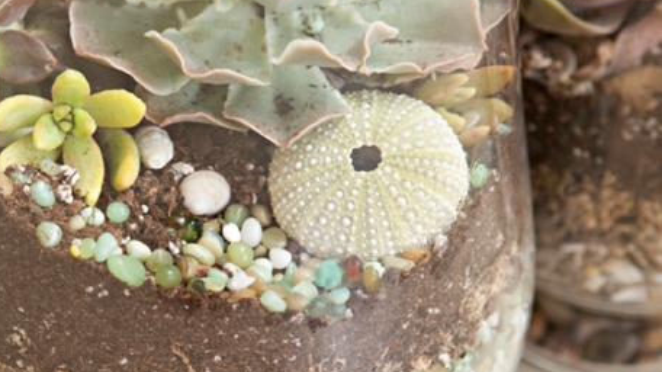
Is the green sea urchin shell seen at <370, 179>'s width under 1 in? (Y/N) N
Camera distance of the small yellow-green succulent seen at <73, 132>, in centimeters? approximately 48.8 cm
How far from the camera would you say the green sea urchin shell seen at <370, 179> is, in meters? approximately 0.494 m
